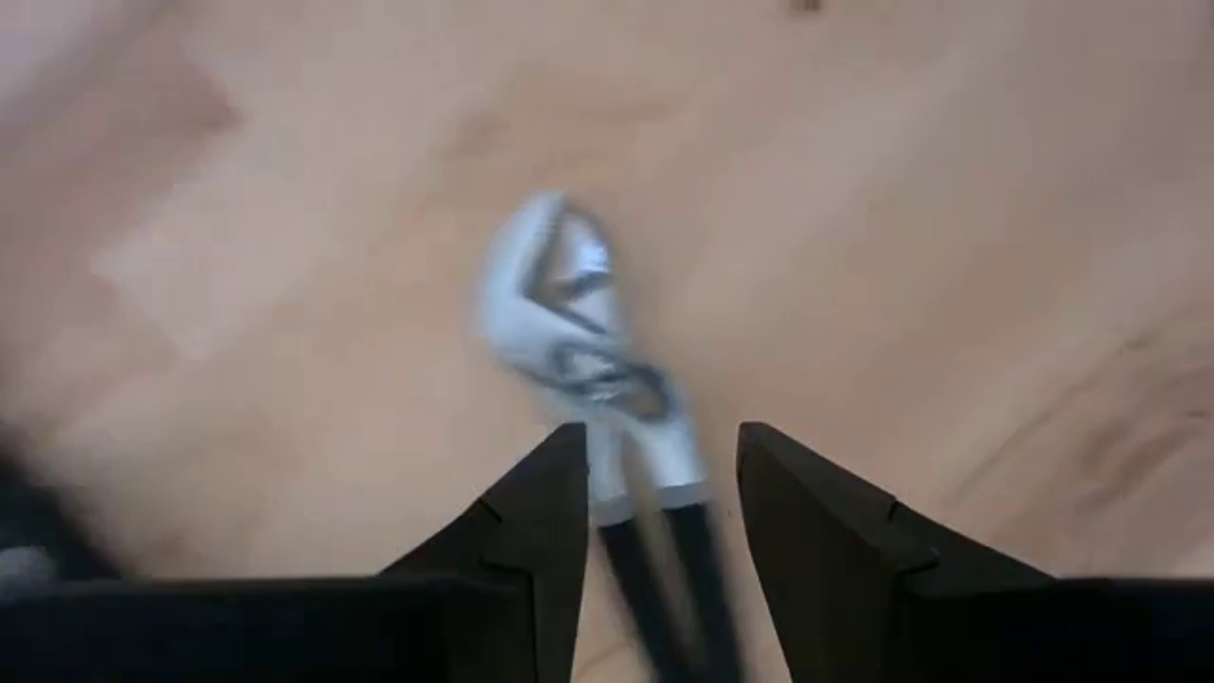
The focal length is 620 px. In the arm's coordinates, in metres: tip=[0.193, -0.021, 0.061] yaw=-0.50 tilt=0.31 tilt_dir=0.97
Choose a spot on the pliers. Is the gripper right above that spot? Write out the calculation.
Pliers: at (598, 387)
Going straight down, the gripper lands at: (641, 406)
Error right in the picture ≈ -0.012 m
Error up in the picture ≈ 0.005 m
Picture right, in the arm's axes = (cos(yaw), sin(yaw)) = (cos(-0.50), sin(-0.50)) = (0.878, -0.479)
Picture up, in the arm's axes = (-sin(yaw), cos(yaw)) = (0.479, 0.878)
Move = error right · picture right + error up · picture up = -0.012 · (0.878, -0.479) + 0.005 · (0.479, 0.878) = (-0.008, 0.010) m
Target = tip + move = (0.193, -0.021) + (-0.008, 0.010) = (0.185, -0.011) m
Distance to move = √((-0.008)² + 0.010²) = 0.013 m
Lined up (within 0.02 m)? 0.013 < 0.02, so yes
